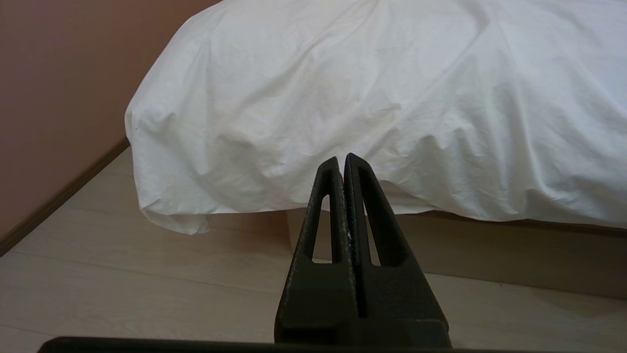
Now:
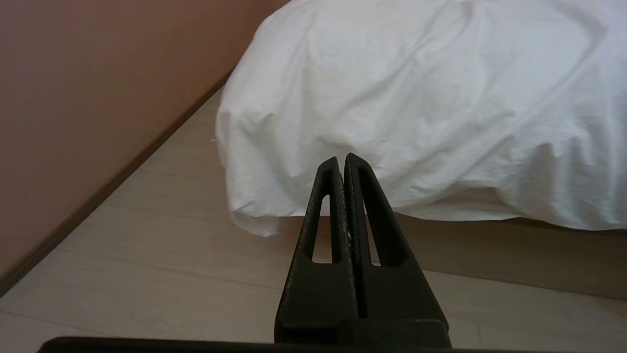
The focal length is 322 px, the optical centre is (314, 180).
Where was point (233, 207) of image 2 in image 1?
[141, 205]
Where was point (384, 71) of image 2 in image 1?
[280, 68]
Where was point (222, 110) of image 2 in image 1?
[128, 111]
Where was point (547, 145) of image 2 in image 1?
[431, 137]
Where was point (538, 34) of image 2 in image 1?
[430, 27]
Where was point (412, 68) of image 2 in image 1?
[306, 65]
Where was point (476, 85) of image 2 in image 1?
[366, 79]
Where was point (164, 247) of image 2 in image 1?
[117, 247]
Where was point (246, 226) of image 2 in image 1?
[166, 224]
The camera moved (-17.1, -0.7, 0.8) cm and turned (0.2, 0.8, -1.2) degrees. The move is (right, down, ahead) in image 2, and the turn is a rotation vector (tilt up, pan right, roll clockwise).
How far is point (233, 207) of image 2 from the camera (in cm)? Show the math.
Match in image 1: (141, 205)
Lens distortion: small
With the camera's turn undone = (141, 205) rotated by (-0.2, -0.8, 1.2) degrees = (135, 203)
Shift in x = 135 - 233 = -98 px
Pixels from centre = 135 - 314 = -179 px
Depth = (focal length * move right - pixels from centre * move ahead) / shift = (322 * (-17.1) - (-179) * 0.8) / (-98) = (-5506.2 - (-143.2)) / (-98) = -5363 / (-98) = 54.7 cm
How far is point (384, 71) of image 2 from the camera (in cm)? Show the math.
Match in image 1: (280, 68)
Lens distortion: small
With the camera's turn undone = (280, 68) rotated by (-0.2, -0.8, 1.2) degrees = (278, 68)
Shift in x = 278 - 384 = -106 px
Pixels from centre = 278 - 314 = -36 px
Depth = (focal length * move right - pixels from centre * move ahead) / shift = (322 * (-17.1) - (-36) * 0.8) / (-106) = (-5506.2 - (-28.8)) / (-106) = -5477.4 / (-106) = 51.7 cm
